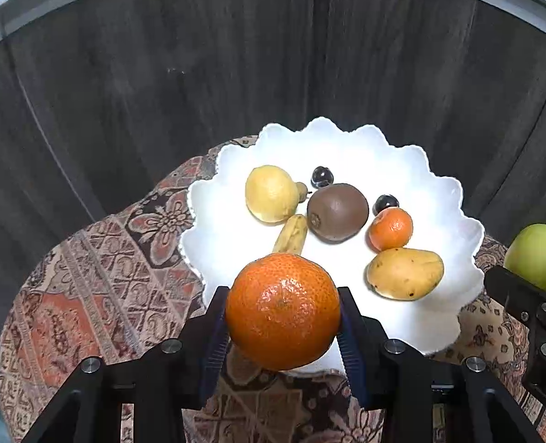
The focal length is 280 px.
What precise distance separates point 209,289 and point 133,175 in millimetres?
265

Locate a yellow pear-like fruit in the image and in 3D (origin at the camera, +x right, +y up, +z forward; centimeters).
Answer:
(405, 272), at (11.6, -4.5, 22.5)

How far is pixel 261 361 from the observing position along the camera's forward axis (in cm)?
9.2

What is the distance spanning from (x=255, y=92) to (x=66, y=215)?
356 mm

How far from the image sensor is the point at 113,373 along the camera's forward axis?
2.58 inches

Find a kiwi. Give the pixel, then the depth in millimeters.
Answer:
[337,211], 261 millimeters

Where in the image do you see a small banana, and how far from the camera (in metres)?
[291, 234], 0.262 metres

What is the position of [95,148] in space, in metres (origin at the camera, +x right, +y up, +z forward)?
(-0.235, 0.096, 0.308)

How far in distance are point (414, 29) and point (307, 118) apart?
30.3cm

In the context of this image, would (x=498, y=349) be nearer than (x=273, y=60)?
Yes

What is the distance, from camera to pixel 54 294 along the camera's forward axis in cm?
24.8

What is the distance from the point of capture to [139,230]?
12.14 inches

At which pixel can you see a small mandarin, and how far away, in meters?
(390,227), 0.250 meters

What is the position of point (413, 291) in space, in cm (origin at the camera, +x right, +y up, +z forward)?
(12.4, -6.3, 22.3)

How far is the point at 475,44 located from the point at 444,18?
0.050 metres

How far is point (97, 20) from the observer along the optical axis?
0.204 meters

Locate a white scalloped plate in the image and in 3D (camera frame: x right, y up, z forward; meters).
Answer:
(436,204), at (0.182, 0.019, 0.275)

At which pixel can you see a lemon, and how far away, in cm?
[270, 194], 27.5 cm

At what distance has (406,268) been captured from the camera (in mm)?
226

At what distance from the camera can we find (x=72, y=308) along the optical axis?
0.241m

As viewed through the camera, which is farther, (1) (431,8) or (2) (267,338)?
(1) (431,8)

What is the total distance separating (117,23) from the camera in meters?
0.224

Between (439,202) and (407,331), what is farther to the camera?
(439,202)
